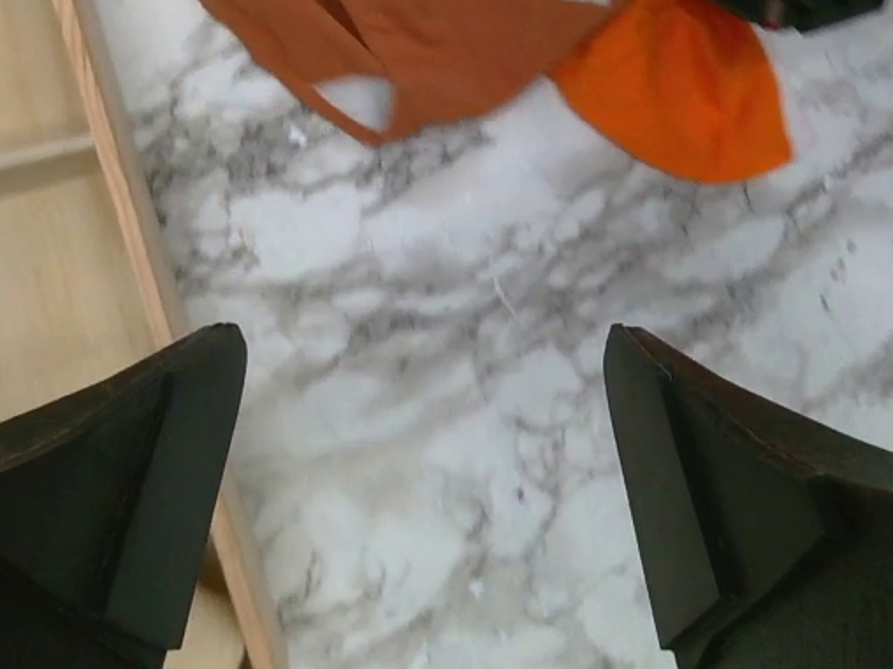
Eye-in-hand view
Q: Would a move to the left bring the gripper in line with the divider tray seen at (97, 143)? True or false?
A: true
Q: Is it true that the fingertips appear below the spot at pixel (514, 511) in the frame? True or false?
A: false
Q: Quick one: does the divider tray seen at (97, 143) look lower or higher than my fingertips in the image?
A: higher
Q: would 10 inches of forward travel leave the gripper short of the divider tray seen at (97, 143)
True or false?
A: false
